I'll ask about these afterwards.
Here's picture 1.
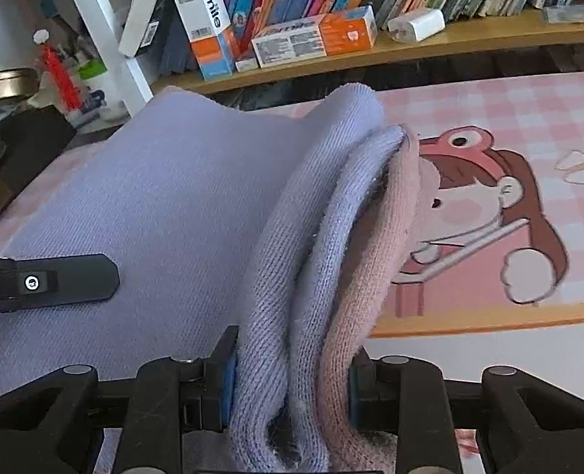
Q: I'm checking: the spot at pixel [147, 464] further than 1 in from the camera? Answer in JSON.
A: {"answer": true}
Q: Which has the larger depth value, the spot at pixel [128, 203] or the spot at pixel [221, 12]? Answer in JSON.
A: {"answer": "spot at pixel [221, 12]"}
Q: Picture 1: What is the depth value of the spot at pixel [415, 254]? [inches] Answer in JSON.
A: {"answer_in": 12.5}
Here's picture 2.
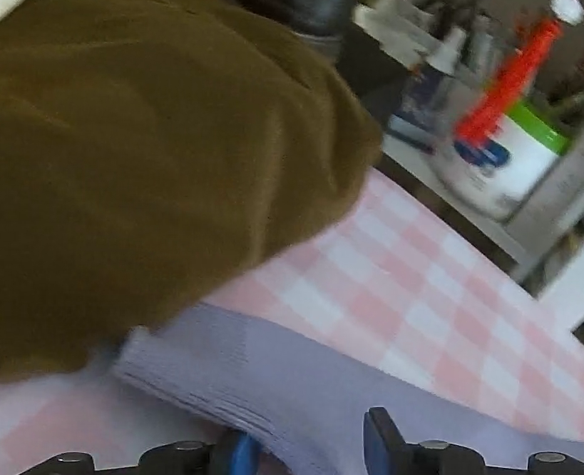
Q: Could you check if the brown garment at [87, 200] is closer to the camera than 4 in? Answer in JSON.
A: {"answer": false}
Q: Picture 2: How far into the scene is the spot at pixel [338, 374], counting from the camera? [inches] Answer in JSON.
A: {"answer_in": 7.7}
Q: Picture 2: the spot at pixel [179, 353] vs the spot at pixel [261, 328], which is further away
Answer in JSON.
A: {"answer": "spot at pixel [261, 328]"}
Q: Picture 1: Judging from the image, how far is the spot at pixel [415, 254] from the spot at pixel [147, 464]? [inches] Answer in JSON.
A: {"answer_in": 10.9}
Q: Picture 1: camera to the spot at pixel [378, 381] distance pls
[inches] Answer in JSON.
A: {"answer_in": 3.8}
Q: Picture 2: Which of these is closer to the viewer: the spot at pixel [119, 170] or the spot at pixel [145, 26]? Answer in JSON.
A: {"answer": "spot at pixel [119, 170]"}
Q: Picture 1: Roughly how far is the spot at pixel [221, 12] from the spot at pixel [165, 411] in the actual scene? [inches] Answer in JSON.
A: {"answer_in": 23.9}
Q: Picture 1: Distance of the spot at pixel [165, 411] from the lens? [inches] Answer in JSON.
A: {"answer_in": 3.0}
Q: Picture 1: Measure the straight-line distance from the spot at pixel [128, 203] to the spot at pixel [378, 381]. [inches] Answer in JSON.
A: {"answer_in": 5.5}
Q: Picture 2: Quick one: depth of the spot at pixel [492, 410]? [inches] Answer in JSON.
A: {"answer_in": 9.5}
